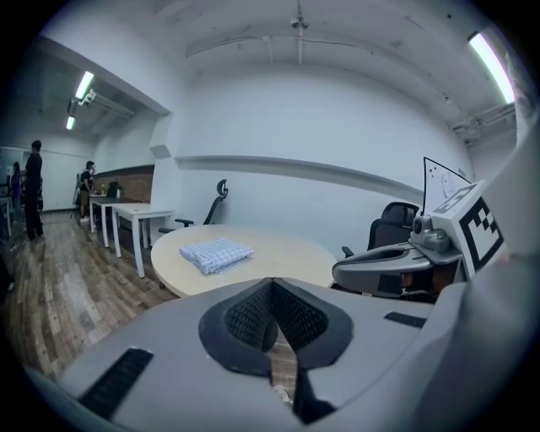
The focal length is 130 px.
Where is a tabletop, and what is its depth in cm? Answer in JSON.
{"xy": [291, 253], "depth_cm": 65.5}
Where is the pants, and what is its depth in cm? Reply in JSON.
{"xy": [217, 253], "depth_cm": 41.7}
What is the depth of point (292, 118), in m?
1.257
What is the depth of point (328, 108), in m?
1.194
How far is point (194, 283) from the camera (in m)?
0.307
